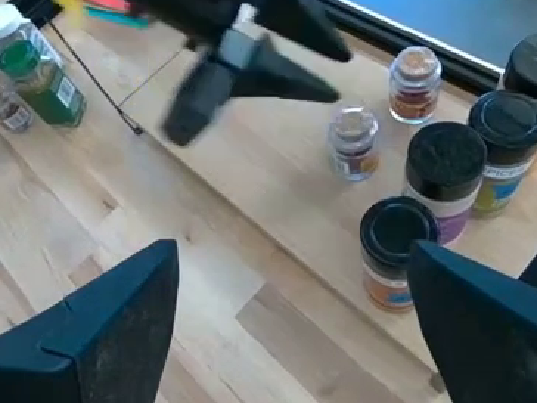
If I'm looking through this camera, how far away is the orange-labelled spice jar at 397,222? 274 millimetres
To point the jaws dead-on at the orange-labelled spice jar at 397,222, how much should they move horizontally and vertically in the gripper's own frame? 73 millimetres right / 64 millimetres down
